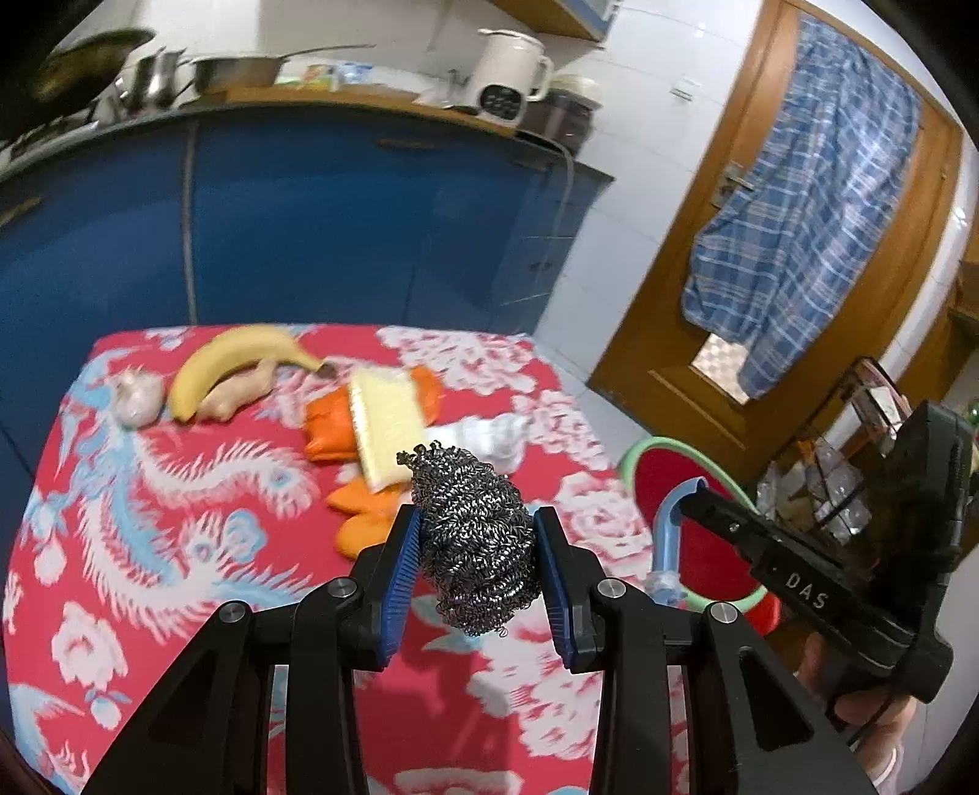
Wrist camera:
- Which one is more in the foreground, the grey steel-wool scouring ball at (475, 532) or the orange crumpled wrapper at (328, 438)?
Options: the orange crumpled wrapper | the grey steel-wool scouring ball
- the grey steel-wool scouring ball
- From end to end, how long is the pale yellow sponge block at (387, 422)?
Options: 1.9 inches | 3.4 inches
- 3.4 inches
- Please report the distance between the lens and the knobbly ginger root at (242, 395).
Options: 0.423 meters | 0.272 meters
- 0.272 meters
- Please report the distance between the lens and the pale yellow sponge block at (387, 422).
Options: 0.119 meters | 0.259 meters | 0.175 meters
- 0.259 meters
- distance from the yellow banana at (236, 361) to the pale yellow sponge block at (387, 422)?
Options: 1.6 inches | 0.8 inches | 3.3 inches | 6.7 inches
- 6.7 inches
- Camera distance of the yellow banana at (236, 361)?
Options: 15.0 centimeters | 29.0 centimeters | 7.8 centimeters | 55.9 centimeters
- 29.0 centimeters
